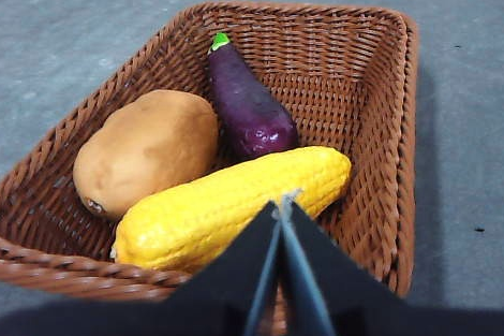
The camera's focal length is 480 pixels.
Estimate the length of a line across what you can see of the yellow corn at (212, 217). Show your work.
Real span ~ 13.0 cm
Endpoints: (114, 255), (350, 166)
Span in the image = sqrt((350 - 114)**2 + (255 - 166)**2) = 252 px
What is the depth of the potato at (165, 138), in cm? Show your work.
Real span ~ 8.4 cm
Endpoints: (75, 186), (215, 113)
Span in the image = sqrt((215 - 75)**2 + (186 - 113)**2) = 158 px
Distance from the camera = focal length * real span / span in the image = 480 * 8.4 / 158 = 25.5 cm
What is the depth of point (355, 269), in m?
0.091
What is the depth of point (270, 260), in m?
0.098
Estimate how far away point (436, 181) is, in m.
0.315
